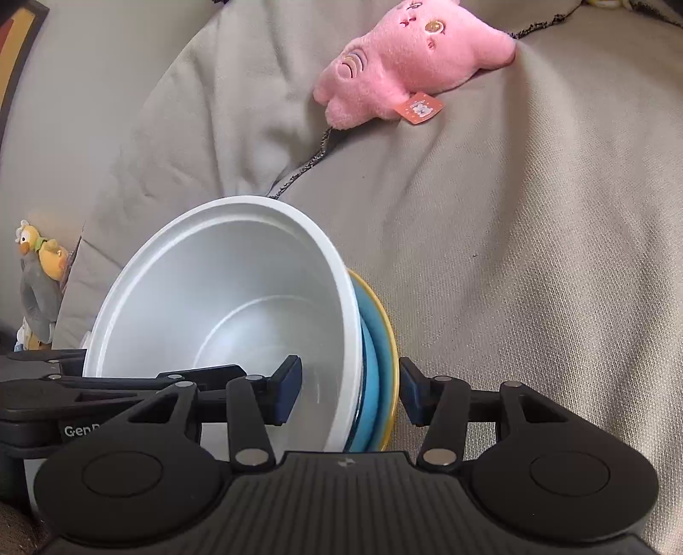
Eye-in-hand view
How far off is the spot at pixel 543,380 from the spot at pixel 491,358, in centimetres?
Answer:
Best guess: 3.0 cm.
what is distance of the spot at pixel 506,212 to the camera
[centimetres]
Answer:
The depth is 17.1 cm.
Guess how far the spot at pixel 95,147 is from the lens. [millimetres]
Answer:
I'd estimate 583 mm.
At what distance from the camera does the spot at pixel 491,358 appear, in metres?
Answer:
Looks like 0.143 m.
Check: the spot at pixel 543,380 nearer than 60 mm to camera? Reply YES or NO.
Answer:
NO
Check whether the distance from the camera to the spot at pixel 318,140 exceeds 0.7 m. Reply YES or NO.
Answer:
NO
